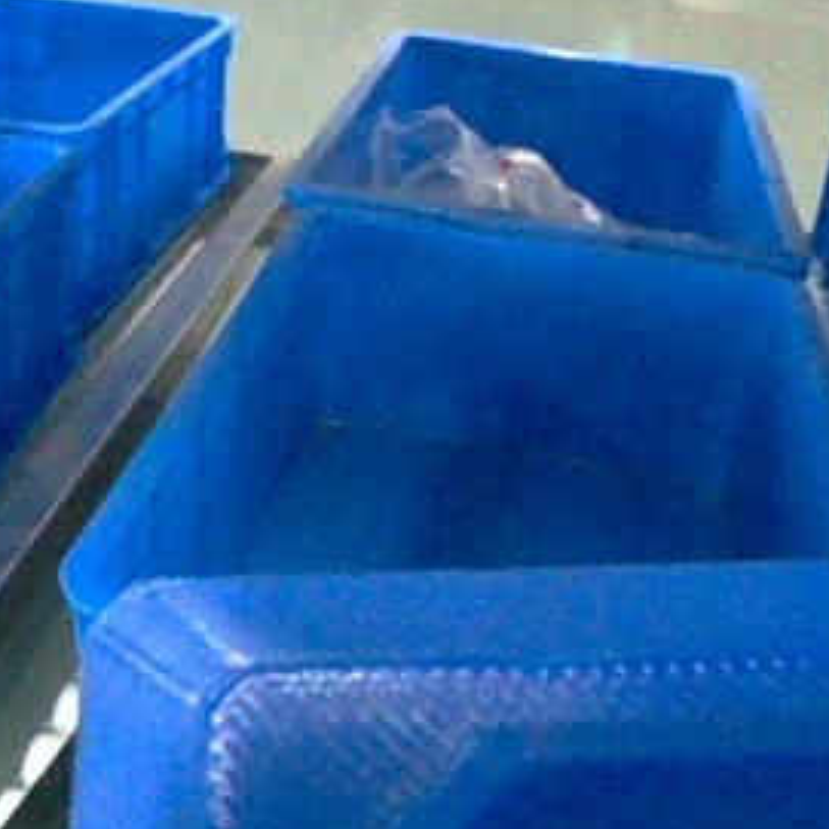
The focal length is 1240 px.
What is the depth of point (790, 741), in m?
0.07
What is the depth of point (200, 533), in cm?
60.1
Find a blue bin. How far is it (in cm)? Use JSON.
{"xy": [680, 133], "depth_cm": 118.8}
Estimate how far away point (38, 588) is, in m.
0.70
